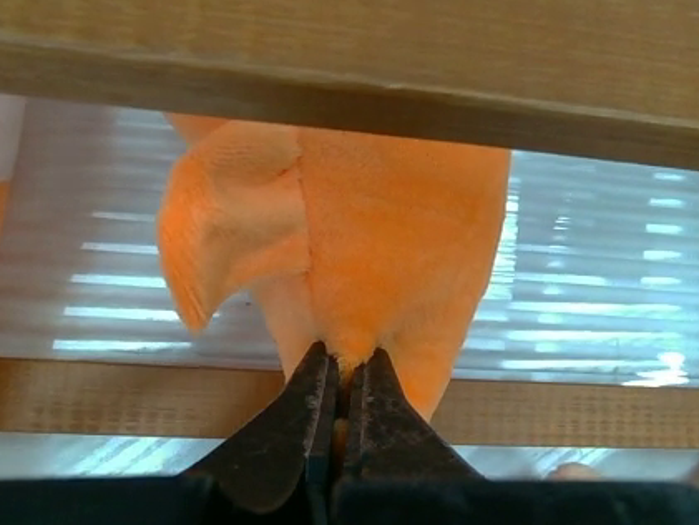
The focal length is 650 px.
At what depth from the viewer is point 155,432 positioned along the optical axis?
0.182 m

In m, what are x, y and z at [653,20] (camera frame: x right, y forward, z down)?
(0.033, 0.071, -0.027)

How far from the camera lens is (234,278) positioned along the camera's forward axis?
0.419ft

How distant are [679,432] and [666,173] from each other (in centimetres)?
9.9

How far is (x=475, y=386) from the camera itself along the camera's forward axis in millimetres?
195

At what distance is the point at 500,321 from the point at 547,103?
6.43 inches

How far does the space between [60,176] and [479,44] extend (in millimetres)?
173

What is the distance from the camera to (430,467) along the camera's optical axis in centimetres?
7.8

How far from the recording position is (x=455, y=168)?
0.429 ft

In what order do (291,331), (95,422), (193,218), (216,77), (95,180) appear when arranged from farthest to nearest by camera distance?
(95,180)
(95,422)
(291,331)
(193,218)
(216,77)

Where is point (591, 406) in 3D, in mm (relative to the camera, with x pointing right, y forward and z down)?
(76, 200, 45)

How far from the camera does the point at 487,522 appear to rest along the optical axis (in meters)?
0.032

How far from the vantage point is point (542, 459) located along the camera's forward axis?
0.693 ft

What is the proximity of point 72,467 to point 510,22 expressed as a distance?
0.185 m

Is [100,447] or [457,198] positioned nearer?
[457,198]

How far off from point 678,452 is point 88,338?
0.202m

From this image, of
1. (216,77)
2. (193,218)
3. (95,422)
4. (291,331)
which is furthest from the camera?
(95,422)

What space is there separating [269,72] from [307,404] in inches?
2.29

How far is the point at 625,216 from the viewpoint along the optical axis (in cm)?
23.8

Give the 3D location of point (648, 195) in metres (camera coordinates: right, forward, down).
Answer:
(0.113, 0.241, -0.025)

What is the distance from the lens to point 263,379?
0.188 m

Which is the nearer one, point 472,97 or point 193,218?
point 472,97
